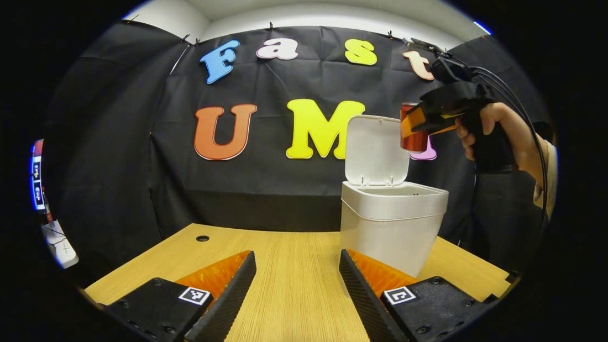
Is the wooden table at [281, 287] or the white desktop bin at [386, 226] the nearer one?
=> Closer: the white desktop bin
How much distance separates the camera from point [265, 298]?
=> Roughly 28.4 centimetres from the viewpoint.
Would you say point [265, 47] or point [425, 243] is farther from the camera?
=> I'd go with point [265, 47].
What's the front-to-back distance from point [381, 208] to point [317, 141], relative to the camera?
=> Just about 48.8 centimetres.
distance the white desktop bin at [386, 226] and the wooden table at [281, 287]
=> My estimate is 29.6 centimetres.
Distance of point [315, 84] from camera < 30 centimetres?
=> no
